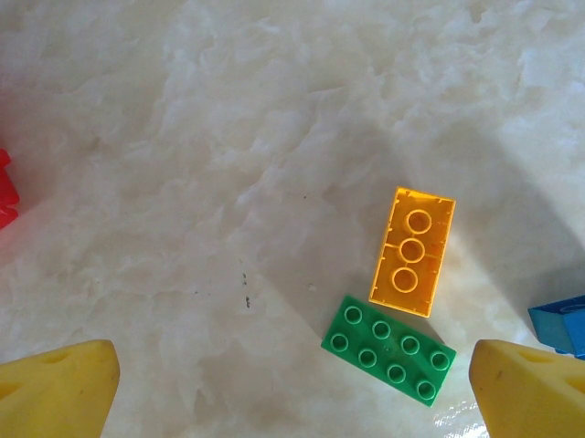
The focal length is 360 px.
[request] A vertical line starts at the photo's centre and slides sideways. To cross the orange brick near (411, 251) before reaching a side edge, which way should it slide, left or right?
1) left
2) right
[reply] 2) right
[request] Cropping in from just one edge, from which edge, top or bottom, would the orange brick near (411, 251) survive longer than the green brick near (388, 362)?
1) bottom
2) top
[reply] 1) bottom
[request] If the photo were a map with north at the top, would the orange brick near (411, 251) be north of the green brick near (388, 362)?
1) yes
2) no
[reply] 1) yes
